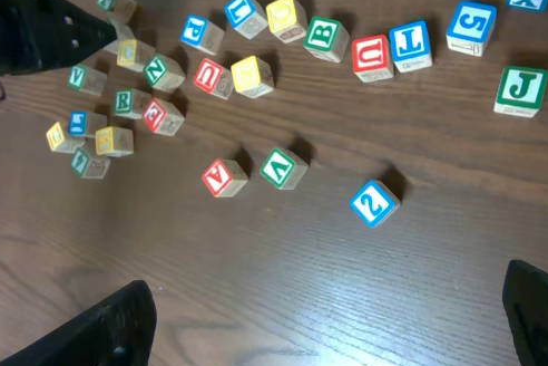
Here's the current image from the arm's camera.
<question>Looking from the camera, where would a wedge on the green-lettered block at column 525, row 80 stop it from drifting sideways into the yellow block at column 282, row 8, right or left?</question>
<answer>left</answer>
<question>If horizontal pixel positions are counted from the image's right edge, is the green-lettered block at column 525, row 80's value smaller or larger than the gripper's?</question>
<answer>smaller</answer>
